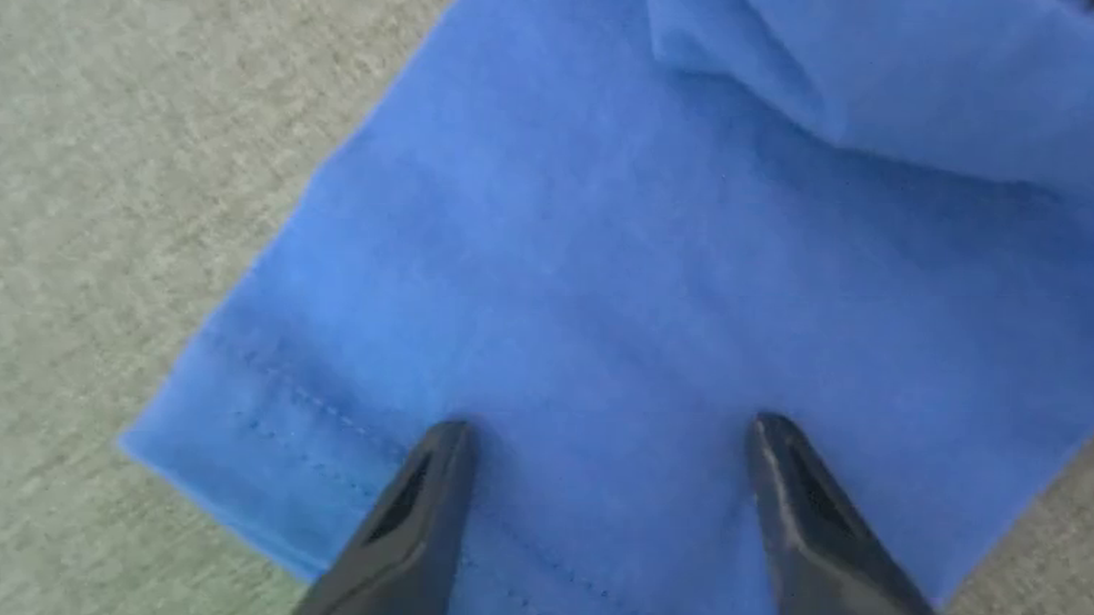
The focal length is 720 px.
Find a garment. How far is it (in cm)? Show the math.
Position in the image: (771, 163)
Edge pixels: (419, 49), (1014, 517)
Apparent size = sqrt((1014 - 419)^2 + (517 - 49)^2) = 757 px
Physical size ≈ 11.0 cm
Depth = focal length * physical size / apparent size = 720 * 11.0 / 757 = 10.5 cm
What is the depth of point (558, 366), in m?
0.100
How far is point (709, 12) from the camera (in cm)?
9.4
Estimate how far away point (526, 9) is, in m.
0.108
